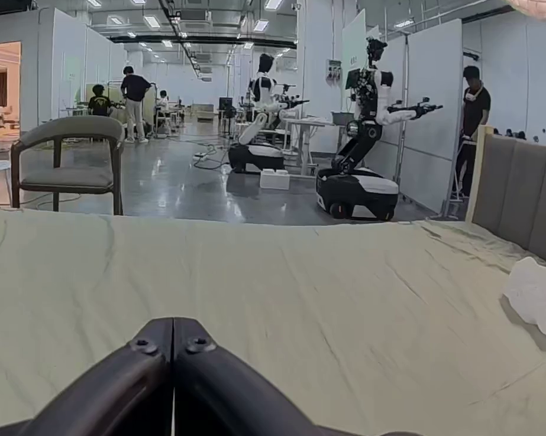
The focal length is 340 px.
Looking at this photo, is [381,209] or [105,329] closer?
[105,329]

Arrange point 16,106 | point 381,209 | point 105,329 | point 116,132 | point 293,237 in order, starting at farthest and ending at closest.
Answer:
point 16,106
point 381,209
point 116,132
point 293,237
point 105,329

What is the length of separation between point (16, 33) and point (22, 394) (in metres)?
8.18

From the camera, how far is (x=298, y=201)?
3.30 meters

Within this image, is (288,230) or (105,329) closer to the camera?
(105,329)

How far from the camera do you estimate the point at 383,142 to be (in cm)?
404.8

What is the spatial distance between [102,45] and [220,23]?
3129 millimetres

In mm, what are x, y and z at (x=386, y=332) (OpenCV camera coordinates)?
(219, 211, 596)

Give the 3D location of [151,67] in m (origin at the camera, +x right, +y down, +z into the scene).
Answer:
(-2.768, -3.629, 7.067)

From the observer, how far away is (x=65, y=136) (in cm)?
171.0

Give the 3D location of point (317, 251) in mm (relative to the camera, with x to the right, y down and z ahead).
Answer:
(124, 93, 929)

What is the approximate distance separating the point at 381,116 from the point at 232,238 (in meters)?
2.16

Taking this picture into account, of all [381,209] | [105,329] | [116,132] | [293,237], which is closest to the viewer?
[105,329]

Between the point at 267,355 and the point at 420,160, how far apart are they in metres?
3.28

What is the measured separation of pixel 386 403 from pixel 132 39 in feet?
27.83

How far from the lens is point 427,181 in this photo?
3192 millimetres

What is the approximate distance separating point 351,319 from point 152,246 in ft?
1.68

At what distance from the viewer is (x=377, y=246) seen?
3.276 feet

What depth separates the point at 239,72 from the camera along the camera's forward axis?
7.46 m

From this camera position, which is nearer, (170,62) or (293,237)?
(293,237)

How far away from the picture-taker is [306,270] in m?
0.81

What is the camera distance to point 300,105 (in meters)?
4.40

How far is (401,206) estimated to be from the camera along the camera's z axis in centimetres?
336.3
